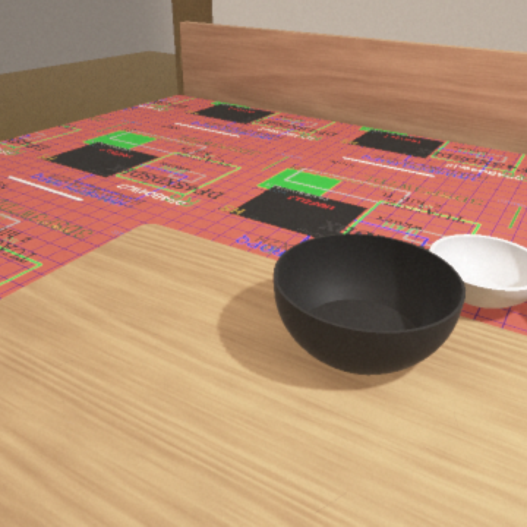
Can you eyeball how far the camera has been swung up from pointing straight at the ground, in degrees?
60
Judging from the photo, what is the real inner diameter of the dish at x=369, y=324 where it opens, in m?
0.111
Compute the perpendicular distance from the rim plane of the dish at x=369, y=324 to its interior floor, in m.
0.043
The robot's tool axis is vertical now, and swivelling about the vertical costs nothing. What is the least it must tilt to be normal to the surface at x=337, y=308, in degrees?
1
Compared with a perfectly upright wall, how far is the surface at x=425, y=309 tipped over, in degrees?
34
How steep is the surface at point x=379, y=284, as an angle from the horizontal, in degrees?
57
